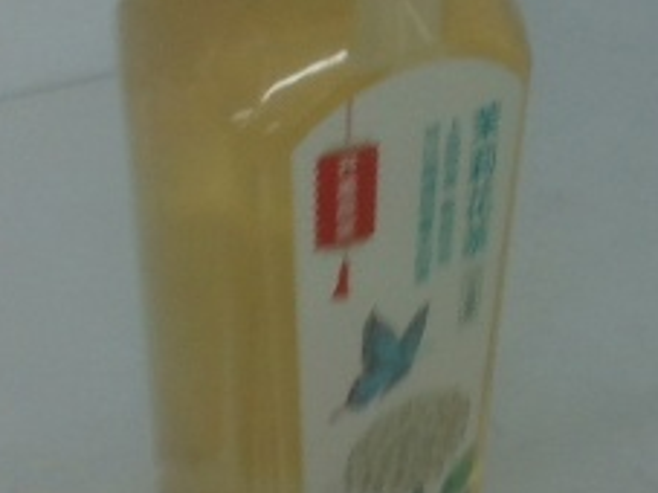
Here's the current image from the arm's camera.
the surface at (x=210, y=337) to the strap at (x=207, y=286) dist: no strap in view
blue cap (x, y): blue cap not found
